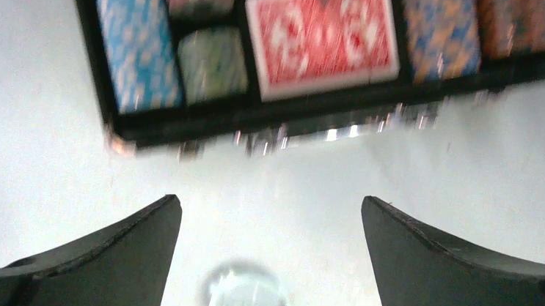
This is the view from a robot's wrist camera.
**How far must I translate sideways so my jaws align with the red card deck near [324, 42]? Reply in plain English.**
0.035 m right to line up with the red card deck near [324, 42].

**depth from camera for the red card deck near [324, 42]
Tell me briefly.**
Roughly 0.201 m.

